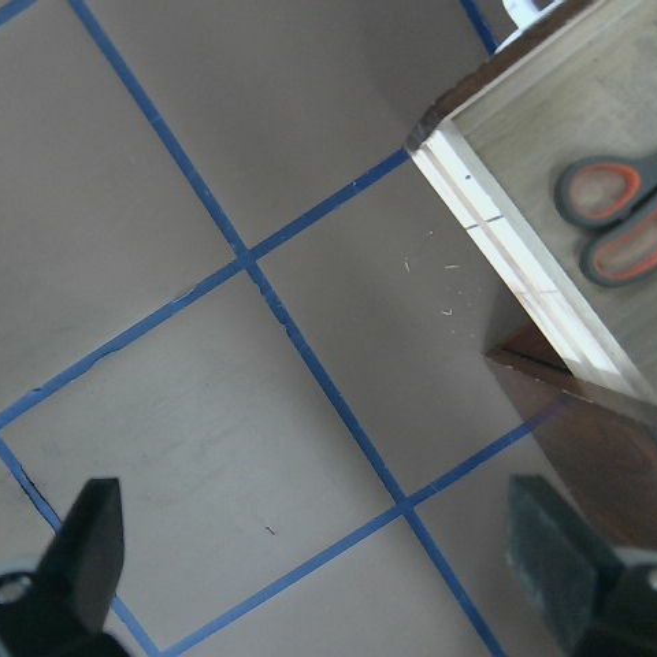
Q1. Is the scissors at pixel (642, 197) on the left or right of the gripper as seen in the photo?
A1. Right.

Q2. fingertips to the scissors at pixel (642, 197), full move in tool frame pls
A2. Right 197 mm / up 68 mm / forward 230 mm.

